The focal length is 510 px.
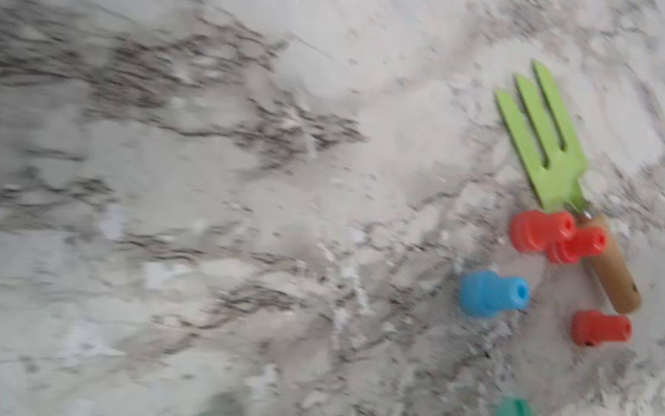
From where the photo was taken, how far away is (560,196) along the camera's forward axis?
0.360m

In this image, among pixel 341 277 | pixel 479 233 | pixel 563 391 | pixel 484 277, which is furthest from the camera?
pixel 563 391

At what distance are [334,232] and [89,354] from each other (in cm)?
11.6

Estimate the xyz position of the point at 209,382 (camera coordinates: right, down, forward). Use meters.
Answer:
(-0.050, 0.070, 0.222)

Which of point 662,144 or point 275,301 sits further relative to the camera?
point 662,144

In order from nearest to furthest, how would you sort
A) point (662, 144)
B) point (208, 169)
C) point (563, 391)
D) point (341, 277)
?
point (208, 169), point (341, 277), point (563, 391), point (662, 144)

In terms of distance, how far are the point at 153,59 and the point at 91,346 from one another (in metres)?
0.109

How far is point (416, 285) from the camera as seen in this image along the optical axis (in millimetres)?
286

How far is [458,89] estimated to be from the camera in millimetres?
326

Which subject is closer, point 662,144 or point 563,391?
point 563,391

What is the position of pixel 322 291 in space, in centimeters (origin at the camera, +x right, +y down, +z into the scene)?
(-0.3, 4.0, 25.5)

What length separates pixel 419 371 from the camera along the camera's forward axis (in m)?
0.277

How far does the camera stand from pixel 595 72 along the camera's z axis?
1.376 ft

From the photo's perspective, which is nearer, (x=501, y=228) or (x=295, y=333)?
(x=295, y=333)

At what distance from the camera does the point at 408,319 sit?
0.279 meters

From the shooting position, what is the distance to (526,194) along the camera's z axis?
34.7 centimetres

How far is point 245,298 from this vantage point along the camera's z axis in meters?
0.236

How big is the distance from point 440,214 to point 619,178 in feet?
0.728

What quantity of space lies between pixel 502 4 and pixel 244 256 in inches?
9.95

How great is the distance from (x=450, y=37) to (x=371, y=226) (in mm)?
133

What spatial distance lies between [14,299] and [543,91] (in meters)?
0.333

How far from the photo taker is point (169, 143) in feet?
0.760

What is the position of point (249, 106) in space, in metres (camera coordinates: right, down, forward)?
(-0.035, -0.041, 0.252)
